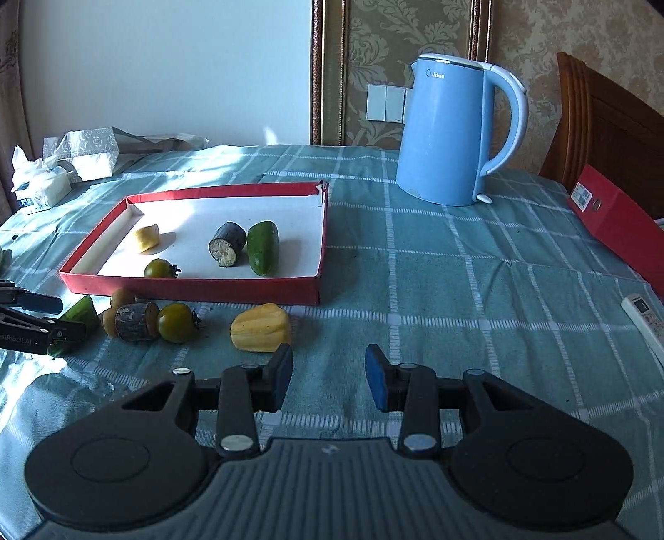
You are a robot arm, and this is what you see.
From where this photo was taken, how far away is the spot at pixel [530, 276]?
It's 32.3 centimetres away.

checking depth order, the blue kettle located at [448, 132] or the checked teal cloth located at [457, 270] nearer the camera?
The checked teal cloth is nearer.

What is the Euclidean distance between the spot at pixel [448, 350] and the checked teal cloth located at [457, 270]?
Around 11.2 centimetres.

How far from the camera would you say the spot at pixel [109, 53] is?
Around 60.0 centimetres.

